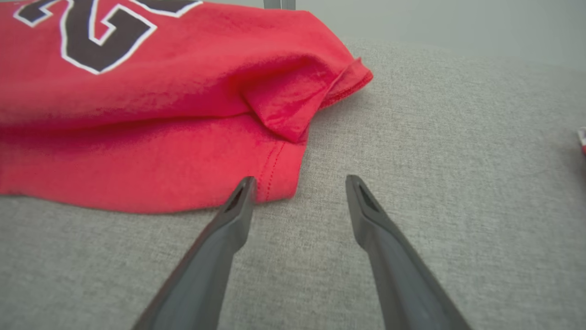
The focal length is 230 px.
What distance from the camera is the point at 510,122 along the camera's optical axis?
163mm

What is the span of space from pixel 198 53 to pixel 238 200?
87 mm

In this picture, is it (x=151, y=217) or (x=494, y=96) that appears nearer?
(x=151, y=217)

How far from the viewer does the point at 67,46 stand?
0.12 m

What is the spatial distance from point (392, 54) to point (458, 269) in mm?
205

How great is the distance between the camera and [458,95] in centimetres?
18.2

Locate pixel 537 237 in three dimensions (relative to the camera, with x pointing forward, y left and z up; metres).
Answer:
(0.112, -0.130, -0.038)

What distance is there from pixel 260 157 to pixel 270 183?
0.02 meters

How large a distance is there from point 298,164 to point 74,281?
0.391 feet

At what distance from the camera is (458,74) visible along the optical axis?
0.20m

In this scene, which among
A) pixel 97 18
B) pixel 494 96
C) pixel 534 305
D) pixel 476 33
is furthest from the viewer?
pixel 476 33

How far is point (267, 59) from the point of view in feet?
0.40

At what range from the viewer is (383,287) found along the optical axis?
6.6 centimetres

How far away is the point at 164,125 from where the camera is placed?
5.09 inches

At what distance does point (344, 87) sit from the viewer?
14.2 cm

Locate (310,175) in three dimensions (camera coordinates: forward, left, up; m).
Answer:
(0.131, -0.011, -0.006)

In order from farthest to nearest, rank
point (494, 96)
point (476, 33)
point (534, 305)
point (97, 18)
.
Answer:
point (476, 33) > point (494, 96) > point (97, 18) > point (534, 305)

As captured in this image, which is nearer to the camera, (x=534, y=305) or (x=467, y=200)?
(x=534, y=305)

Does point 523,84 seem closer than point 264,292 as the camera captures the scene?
No

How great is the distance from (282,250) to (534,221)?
0.453 ft

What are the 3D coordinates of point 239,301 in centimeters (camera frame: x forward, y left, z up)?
(9.5, 2.2, -5.8)

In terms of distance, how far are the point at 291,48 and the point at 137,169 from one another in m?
0.11

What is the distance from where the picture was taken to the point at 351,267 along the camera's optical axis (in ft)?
0.34
